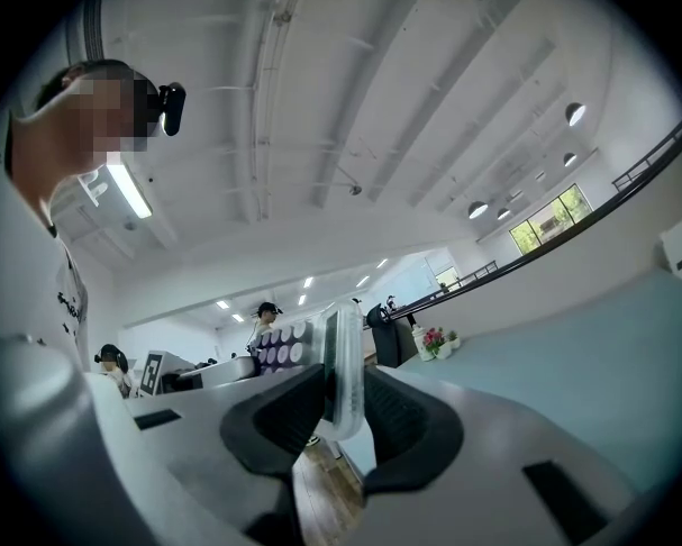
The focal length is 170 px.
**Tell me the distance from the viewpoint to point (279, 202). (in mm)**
2928 mm.

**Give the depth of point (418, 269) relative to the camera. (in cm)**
I'd estimate 536.8 cm.

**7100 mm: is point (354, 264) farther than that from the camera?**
no

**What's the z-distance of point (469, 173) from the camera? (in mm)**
That's 3660 mm.

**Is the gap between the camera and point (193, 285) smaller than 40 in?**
no

